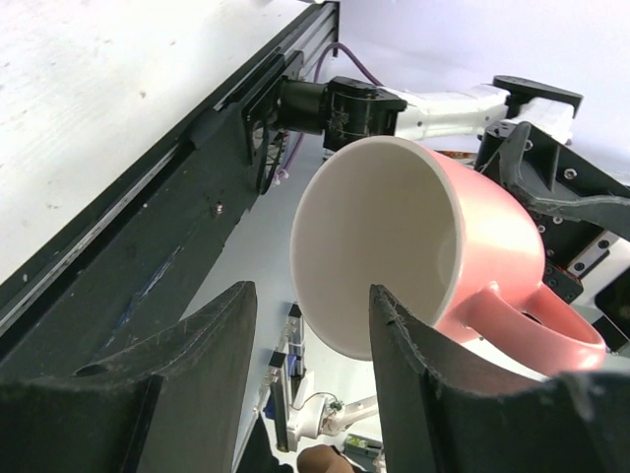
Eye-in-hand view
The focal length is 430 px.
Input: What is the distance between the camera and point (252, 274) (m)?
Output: about 0.598 m
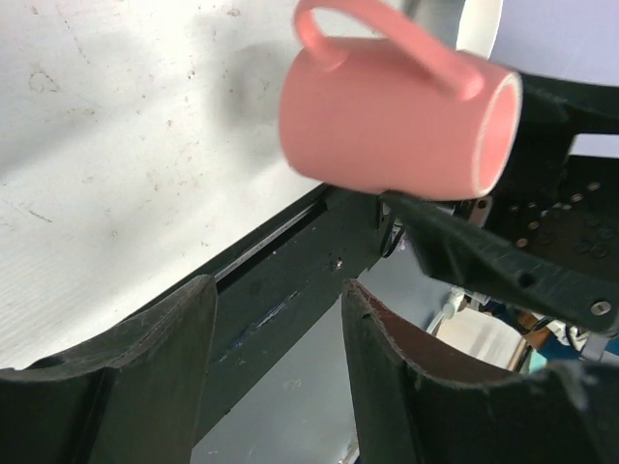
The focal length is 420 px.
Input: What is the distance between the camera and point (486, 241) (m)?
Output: about 0.209 m
